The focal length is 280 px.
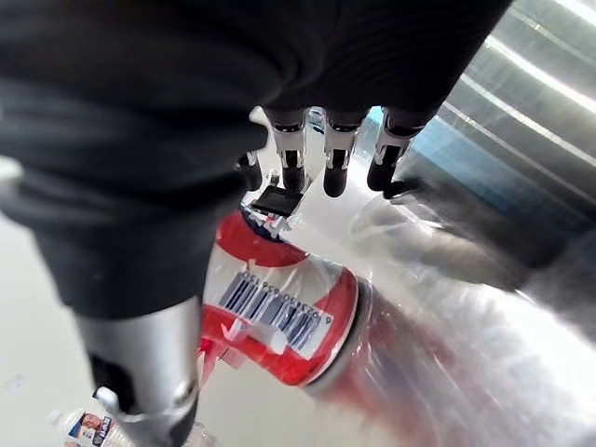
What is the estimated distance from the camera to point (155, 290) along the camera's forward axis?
6.1cm

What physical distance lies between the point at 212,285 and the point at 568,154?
284mm

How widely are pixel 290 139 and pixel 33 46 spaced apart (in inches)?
4.90

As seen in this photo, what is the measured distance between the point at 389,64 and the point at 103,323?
0.093 metres

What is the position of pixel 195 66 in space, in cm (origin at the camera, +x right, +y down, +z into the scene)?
(-1.5, -2.7, 4.5)

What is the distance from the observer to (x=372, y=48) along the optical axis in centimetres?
6.7

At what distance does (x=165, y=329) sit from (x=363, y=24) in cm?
8.1

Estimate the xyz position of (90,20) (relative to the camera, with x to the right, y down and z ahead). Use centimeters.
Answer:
(-2.7, -2.9, 3.7)

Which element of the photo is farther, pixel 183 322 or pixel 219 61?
pixel 183 322

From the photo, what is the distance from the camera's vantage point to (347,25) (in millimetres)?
60

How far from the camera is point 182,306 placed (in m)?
0.067

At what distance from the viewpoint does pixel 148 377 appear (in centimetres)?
6.8

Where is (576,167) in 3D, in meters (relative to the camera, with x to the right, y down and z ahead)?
(0.221, -0.052, 0.213)

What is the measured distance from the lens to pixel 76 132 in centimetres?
4.5

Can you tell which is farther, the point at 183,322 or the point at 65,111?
the point at 183,322

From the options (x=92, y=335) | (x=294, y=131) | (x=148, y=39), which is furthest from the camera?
(x=294, y=131)

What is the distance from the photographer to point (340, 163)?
0.172 metres

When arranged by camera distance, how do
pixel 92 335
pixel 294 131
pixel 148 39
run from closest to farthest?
pixel 148 39 < pixel 92 335 < pixel 294 131

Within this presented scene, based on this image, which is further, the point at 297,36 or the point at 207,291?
the point at 207,291

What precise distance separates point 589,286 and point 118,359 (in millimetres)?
278

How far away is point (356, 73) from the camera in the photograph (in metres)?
0.074

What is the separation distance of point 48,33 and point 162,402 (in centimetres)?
7.9

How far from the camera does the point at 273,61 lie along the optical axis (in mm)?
54
